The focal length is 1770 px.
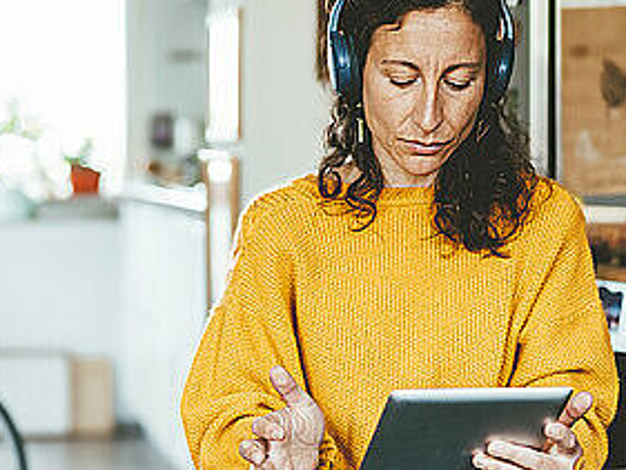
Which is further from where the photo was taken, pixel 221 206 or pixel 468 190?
pixel 221 206

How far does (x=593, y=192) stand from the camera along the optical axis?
3291mm

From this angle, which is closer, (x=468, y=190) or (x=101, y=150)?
(x=468, y=190)

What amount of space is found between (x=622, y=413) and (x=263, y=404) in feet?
4.49

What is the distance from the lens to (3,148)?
725 centimetres

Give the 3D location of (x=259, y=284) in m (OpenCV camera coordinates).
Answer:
(-0.06, 0.06, 2.10)

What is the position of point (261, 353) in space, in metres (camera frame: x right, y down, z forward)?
(-0.06, 0.14, 2.08)

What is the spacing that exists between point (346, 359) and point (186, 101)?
5.25 meters

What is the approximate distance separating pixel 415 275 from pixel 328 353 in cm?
14

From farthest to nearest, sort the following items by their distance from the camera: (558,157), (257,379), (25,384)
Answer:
(25,384)
(558,157)
(257,379)

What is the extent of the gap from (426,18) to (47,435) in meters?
5.04

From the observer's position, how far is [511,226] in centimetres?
212

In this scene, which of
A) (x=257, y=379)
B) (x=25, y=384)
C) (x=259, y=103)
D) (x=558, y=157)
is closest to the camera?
(x=257, y=379)

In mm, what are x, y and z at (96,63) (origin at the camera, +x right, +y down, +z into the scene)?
(-897, -712, 7353)

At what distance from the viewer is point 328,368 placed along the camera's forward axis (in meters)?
2.10

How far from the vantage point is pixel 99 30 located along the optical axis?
24.1 feet

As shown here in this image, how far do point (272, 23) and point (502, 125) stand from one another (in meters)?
2.68

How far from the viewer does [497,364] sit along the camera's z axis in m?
2.10

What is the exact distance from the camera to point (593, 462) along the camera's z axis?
2.04m

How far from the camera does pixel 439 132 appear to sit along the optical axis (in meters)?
2.08

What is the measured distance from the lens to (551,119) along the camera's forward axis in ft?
10.8

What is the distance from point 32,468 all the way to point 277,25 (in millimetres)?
2140

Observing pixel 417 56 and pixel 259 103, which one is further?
pixel 259 103
